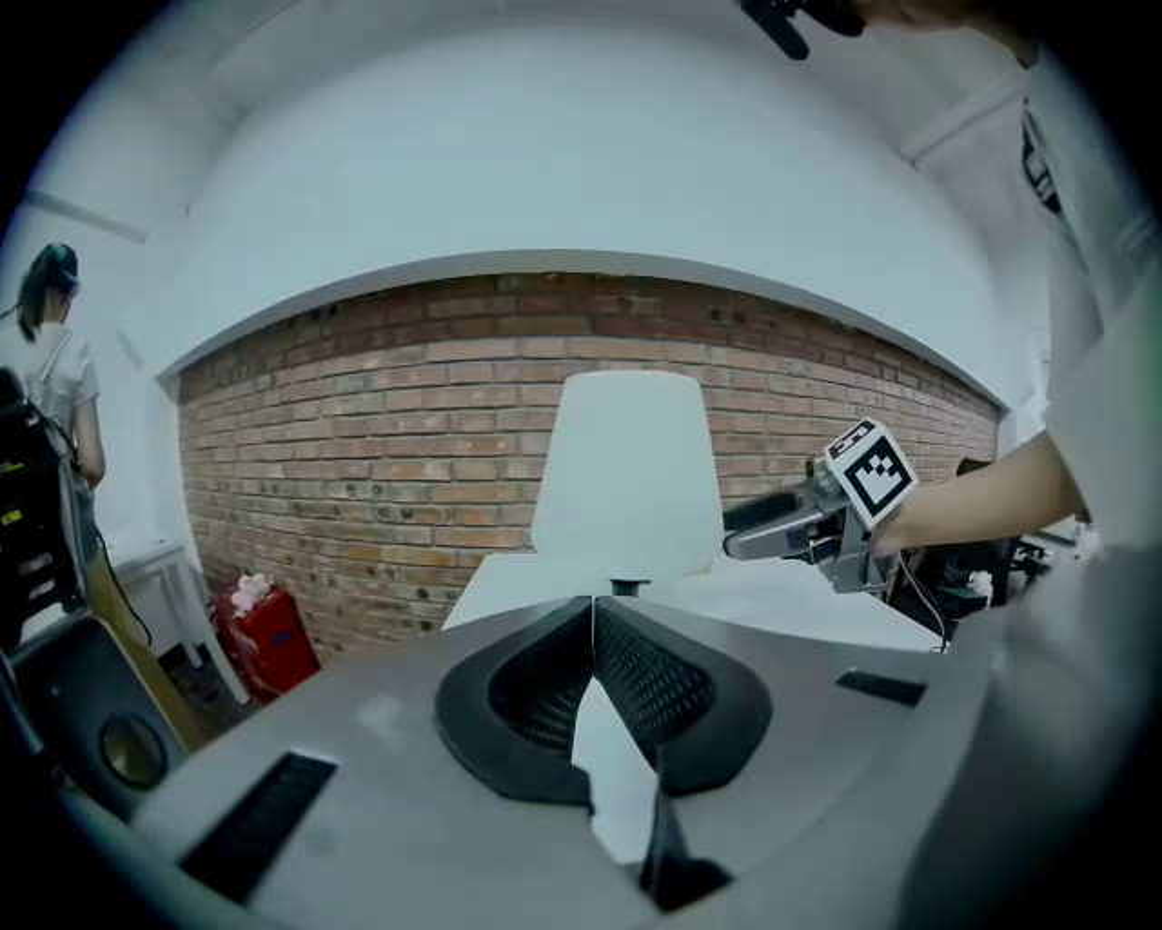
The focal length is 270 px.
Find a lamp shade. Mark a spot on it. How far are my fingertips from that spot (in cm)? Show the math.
Where the fingertips would meet: pixel (605, 590), depth ~ 11.0 cm
Lamp shade: pixel (627, 505), depth ~ 21.1 cm
Ahead = object depth - fingertip depth = 21.1 - 11.0 = 10.1 cm
Right of the fingertips ~ 2.4 cm
Down from the fingertips ~ -2.1 cm
Straight-line distance = sqrt(ahead**2 + right**2 + down**2) = sqrt(10.1**2 + 2.4**2 + (-2.1)**2) = 10.6 cm
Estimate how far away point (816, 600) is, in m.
0.40
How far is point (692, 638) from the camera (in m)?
0.07
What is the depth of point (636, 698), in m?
0.07
